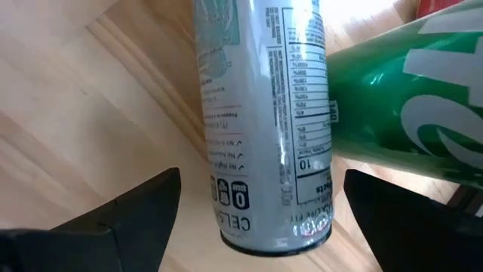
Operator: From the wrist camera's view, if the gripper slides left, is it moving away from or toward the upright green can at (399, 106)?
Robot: away from
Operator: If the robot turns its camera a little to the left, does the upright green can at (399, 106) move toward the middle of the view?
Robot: no
